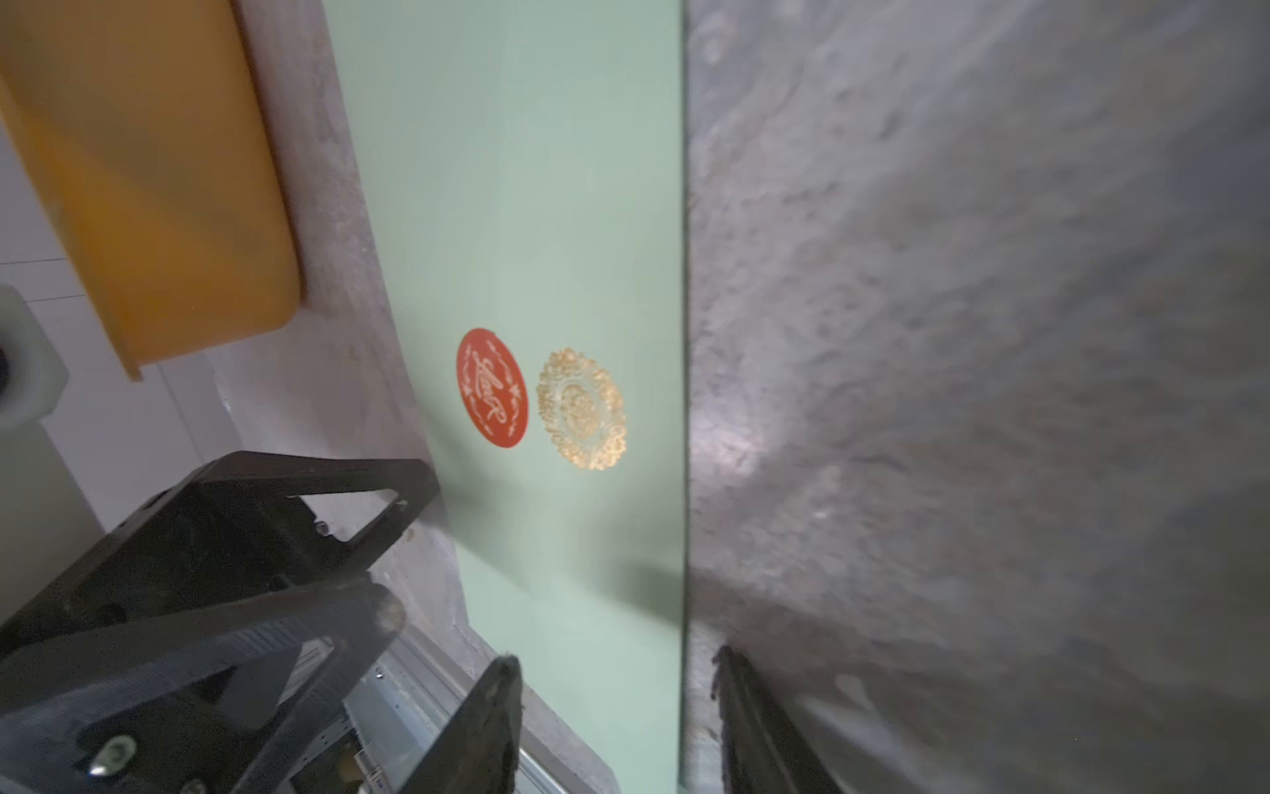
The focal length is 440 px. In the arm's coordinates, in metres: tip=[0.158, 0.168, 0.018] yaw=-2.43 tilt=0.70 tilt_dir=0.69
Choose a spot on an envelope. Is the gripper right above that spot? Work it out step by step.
Envelope: at (534, 206)
Spot straight below the gripper: (656, 630)
Error right in the picture: about -0.033 m
Error up in the picture: about 0.085 m
Picture right, in the arm's axes = (cos(yaw), sin(yaw)) = (cos(-2.43), sin(-2.43)) = (-0.757, -0.653)
Picture up, in the arm's axes = (-sin(yaw), cos(yaw)) = (0.653, -0.757)
Move = error right * picture right + error up * picture up = -0.033 * (-0.757, -0.653) + 0.085 * (0.653, -0.757) = (0.080, -0.043) m
Target = tip + move = (0.158, 0.168) + (0.080, -0.043) = (0.238, 0.125) m
Length of the move = sqrt(0.080^2 + (-0.043)^2) = 0.091 m
Lined up (within 0.02 m)? 0.091 >= 0.02, so no
